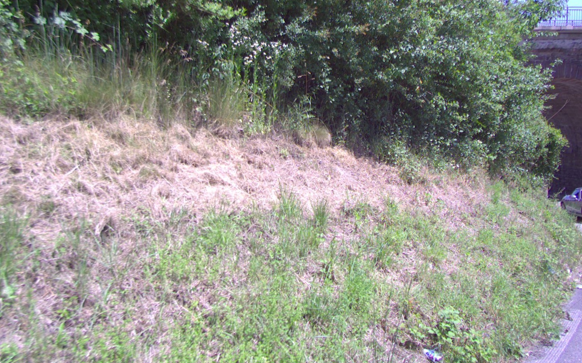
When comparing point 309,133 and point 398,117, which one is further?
point 398,117

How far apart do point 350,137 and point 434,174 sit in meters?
1.69

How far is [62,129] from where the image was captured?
10.1 feet

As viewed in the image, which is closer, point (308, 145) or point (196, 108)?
point (196, 108)

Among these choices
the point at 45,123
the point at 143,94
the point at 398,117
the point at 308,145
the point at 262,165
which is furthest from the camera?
the point at 398,117

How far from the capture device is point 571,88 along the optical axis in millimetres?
24903

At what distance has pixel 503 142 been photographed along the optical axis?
10.00 metres

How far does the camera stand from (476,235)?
211 inches

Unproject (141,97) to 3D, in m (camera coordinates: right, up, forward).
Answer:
(-1.49, 0.81, 3.87)

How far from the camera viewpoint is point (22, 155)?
107 inches

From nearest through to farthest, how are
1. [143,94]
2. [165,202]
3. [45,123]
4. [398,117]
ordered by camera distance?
[165,202]
[45,123]
[143,94]
[398,117]

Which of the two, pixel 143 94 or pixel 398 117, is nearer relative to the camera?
pixel 143 94

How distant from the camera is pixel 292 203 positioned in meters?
3.60

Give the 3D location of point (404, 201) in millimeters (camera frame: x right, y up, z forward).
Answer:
(1495, -248, 5248)

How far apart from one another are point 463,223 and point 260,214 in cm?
370

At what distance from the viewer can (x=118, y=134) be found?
3.38 m

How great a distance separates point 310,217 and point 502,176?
8.78m

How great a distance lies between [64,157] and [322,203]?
7.86 feet

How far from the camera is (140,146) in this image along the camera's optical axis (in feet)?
11.2

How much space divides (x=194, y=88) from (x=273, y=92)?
128 cm

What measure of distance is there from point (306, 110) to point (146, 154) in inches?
119

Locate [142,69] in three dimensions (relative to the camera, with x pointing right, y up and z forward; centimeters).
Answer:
(-163, 118, 425)

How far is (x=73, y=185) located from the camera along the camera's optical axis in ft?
8.68
